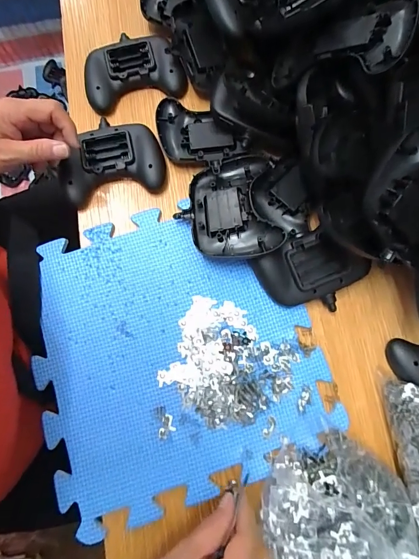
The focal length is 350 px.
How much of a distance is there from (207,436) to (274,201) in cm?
25.0

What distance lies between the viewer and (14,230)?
0.37 meters

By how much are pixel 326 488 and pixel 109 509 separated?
196mm

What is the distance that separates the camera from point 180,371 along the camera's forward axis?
35.8 cm

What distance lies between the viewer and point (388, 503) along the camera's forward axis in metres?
0.32

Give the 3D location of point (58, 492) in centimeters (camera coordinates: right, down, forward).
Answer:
(-14.3, 19.6, 34.6)

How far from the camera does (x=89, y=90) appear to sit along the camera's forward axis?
38.6 centimetres

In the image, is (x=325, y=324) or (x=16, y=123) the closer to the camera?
(x=16, y=123)

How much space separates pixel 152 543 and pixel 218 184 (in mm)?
351

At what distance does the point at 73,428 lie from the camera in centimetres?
35.4

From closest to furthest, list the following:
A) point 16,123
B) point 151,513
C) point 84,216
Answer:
point 16,123 → point 151,513 → point 84,216

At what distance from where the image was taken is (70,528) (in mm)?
647

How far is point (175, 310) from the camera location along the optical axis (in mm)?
367

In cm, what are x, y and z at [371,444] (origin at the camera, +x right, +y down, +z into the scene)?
(15.4, 15.4, 36.6)

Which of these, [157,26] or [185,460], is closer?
[185,460]

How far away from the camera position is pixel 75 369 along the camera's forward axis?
0.36 metres

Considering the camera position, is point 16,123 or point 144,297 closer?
point 16,123

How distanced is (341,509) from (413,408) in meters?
0.11

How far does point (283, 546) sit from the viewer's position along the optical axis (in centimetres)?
31.0

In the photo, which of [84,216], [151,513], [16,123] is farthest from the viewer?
[84,216]

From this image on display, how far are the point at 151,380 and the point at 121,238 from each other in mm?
151

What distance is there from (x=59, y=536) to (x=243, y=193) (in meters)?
0.66

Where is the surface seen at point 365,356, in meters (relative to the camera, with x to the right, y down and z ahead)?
(0.160, 0.076, 0.382)
